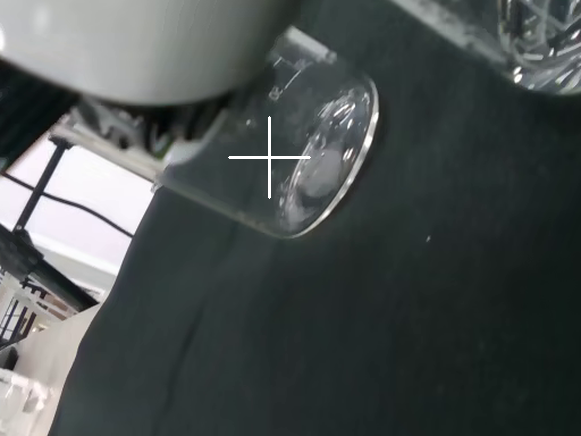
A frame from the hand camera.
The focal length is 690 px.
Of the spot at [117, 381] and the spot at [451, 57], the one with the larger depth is the spot at [117, 381].
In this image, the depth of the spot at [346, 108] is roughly 0.235 m.
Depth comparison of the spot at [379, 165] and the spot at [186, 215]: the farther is the spot at [186, 215].
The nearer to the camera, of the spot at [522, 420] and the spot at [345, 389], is the spot at [522, 420].
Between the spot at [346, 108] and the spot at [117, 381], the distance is 0.210 m.
